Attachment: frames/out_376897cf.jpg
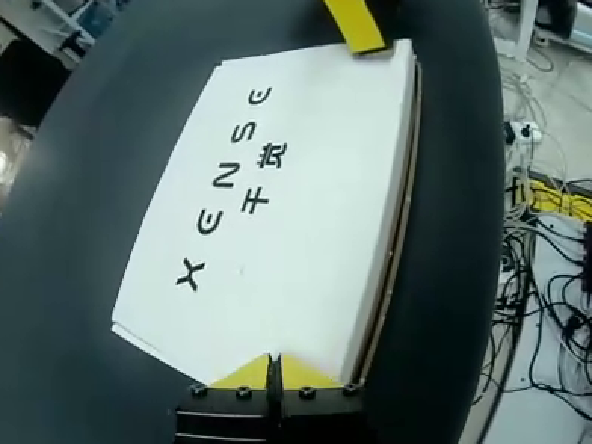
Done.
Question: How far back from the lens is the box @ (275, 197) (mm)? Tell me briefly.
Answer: Approximately 143 mm.

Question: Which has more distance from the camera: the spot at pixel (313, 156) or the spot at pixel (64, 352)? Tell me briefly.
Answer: It would be the spot at pixel (64, 352).

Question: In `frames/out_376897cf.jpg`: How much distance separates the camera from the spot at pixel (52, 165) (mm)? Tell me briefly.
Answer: The spot at pixel (52, 165) sits about 366 mm away.

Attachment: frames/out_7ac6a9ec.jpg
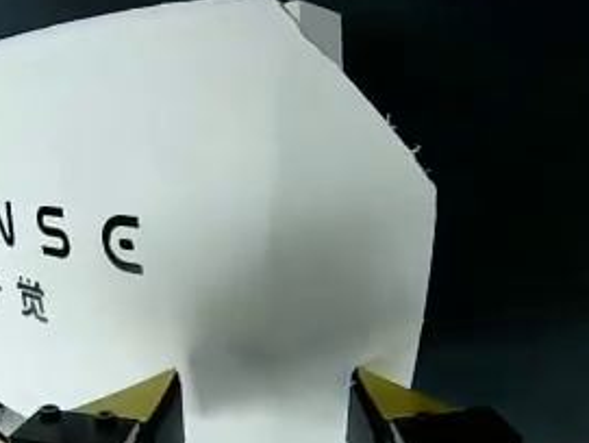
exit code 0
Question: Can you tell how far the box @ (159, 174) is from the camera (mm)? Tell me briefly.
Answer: It's 108 mm away.

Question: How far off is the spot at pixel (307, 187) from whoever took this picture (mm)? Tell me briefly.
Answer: Close to 101 mm.

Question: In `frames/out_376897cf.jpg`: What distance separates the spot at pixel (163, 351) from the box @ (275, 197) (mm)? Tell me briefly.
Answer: It comes to 95 mm.

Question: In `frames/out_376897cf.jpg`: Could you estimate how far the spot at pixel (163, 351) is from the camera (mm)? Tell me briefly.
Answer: Approximately 141 mm.

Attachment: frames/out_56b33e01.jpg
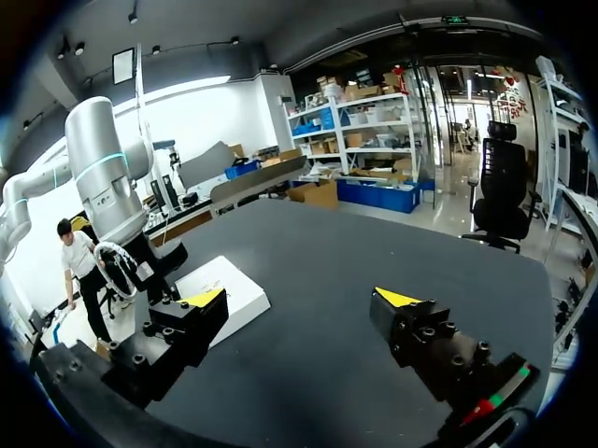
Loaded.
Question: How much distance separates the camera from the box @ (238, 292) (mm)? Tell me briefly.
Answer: The box @ (238, 292) sits about 319 mm away.

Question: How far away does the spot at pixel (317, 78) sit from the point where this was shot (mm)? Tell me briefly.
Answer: Roughly 2959 mm from the viewpoint.

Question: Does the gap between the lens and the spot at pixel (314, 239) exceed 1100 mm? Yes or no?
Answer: No.

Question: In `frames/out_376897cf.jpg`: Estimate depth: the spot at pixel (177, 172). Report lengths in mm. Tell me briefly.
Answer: 178 mm or so.

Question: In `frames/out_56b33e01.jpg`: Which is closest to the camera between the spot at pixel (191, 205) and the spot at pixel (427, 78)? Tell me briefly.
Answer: Pretty sure it's the spot at pixel (191, 205).

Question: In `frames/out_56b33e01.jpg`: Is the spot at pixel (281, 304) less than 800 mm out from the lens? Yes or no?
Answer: Yes.

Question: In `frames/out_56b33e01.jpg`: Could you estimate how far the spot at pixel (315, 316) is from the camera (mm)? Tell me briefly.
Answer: I'd say 289 mm.

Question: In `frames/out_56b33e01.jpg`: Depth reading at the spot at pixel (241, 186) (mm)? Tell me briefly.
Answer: Close to 2007 mm.

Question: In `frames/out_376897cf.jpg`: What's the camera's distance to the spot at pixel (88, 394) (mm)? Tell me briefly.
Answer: Estimated at 204 mm.

